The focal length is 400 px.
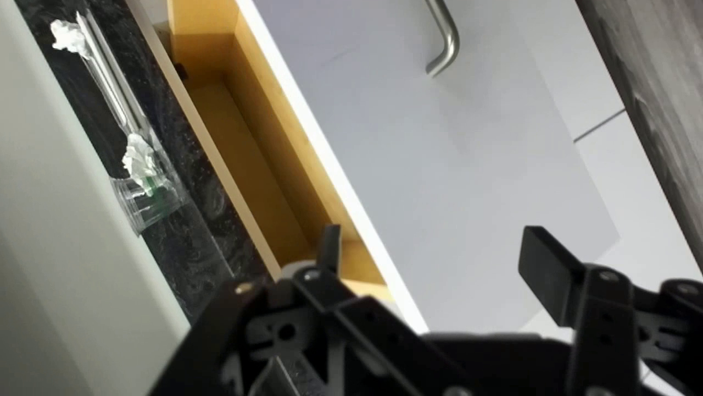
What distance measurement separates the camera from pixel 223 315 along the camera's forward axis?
0.328ft

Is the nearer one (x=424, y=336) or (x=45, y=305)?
(x=424, y=336)

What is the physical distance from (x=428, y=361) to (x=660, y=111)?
1042 mm

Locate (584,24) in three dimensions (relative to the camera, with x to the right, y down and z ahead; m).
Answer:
(0.434, -0.331, 0.764)

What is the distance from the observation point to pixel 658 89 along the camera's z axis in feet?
2.801

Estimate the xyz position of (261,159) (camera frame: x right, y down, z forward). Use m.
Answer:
(-0.155, -0.066, 0.665)

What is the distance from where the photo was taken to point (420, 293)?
238 mm

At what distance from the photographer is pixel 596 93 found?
752mm

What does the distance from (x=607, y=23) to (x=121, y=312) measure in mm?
1268

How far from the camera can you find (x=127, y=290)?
3.083ft

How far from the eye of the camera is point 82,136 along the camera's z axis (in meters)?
0.959

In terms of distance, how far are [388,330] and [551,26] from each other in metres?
0.813

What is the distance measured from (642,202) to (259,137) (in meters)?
0.695

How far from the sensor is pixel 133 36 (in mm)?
454

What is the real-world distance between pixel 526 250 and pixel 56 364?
1.057 meters

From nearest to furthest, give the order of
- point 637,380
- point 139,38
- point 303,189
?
1. point 637,380
2. point 139,38
3. point 303,189

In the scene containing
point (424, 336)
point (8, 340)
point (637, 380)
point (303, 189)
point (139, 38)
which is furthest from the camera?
point (8, 340)

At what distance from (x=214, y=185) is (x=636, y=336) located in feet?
1.431

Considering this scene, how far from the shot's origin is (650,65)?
0.848 meters

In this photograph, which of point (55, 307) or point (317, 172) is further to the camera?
point (55, 307)

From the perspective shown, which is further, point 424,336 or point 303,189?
point 303,189

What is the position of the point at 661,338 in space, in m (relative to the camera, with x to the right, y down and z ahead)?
(0.086, 0.039, 0.113)

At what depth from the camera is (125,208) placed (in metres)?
0.627
